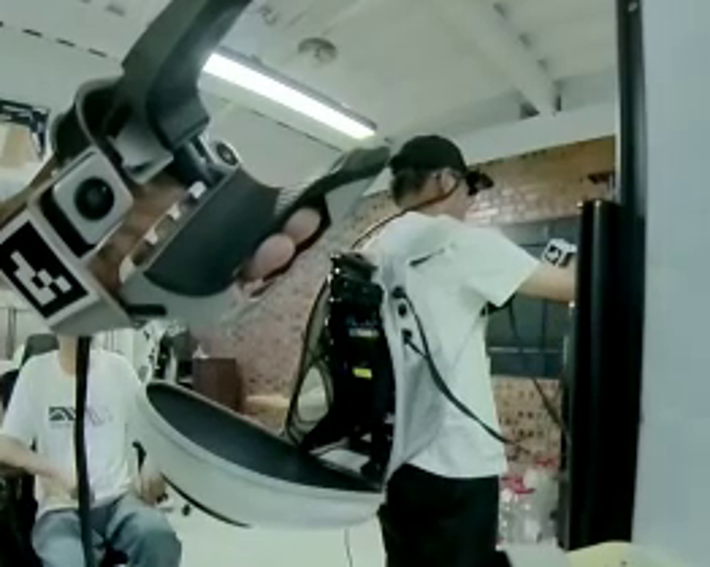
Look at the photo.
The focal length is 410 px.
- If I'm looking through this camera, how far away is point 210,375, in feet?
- 13.9 feet
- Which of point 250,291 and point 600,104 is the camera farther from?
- point 600,104
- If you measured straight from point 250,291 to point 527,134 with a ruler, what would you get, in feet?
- 9.6 feet
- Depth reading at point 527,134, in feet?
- 8.8 feet
